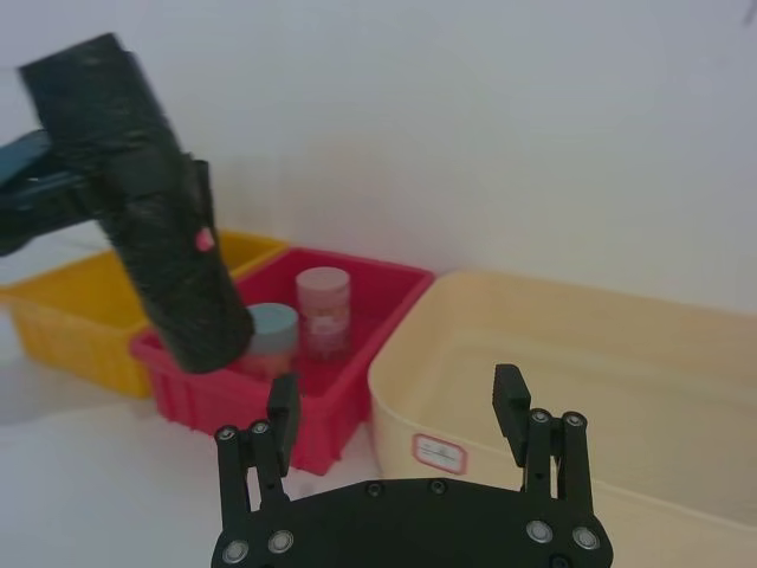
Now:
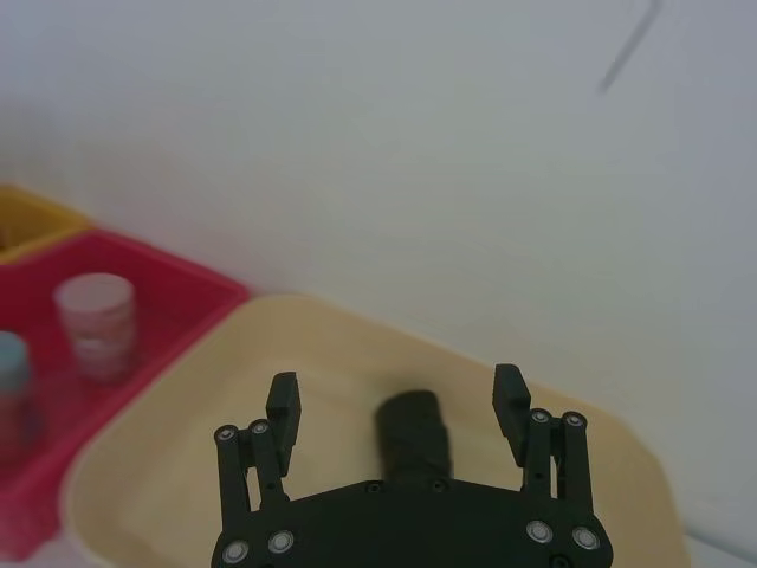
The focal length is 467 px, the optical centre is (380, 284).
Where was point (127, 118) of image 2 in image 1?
[322, 149]
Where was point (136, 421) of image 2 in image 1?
[391, 358]
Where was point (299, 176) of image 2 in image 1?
[475, 160]
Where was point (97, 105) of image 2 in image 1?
[297, 144]
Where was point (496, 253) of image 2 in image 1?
[666, 185]
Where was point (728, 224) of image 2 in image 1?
out of view
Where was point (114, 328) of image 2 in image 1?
[341, 306]
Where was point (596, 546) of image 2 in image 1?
on the gripper
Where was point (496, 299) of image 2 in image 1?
[672, 230]
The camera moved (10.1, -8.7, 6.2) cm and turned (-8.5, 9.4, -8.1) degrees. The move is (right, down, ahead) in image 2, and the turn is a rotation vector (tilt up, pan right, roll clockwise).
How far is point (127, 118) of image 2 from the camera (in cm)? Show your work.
In image 1: (322, 149)
Lens distortion: small
Without the rotation = (322, 149) rotated by (8.5, -9.4, 8.1) degrees = (263, 51)
Parallax in x = 263 − 127 = 136 px
Pixels from centre = 263 − 380 = -117 px
Depth = (focal length × move right − pixels from centre × move ahead) ÷ parallax = (467 × 10.1 − (-117) × 6.2) ÷ 136 = (4716.7 − (-725.4)) ÷ 136 = 5442.1 ÷ 136 = 40.0 cm
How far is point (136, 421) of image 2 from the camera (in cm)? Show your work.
In image 1: (391, 358)
Lens distortion: small
Without the rotation = (391, 358) rotated by (8.5, -9.4, 8.1) degrees = (309, 284)
Parallax in x = 309 − 136 = 173 px
Pixels from centre = 309 − 380 = -71 px
Depth = (focal length × move right − pixels from centre × move ahead) ÷ parallax = (467 × 10.1 − (-71) × 6.2) ÷ 173 = (4716.7 − (-440.2)) ÷ 173 = 5156.9 ÷ 173 = 29.8 cm
